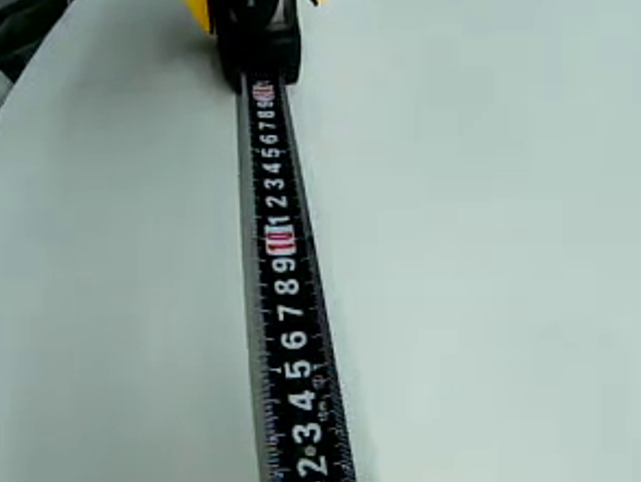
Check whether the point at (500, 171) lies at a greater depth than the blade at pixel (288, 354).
yes
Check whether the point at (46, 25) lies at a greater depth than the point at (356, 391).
yes
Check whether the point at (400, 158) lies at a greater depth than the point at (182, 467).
yes
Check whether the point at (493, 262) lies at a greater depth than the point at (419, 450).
yes
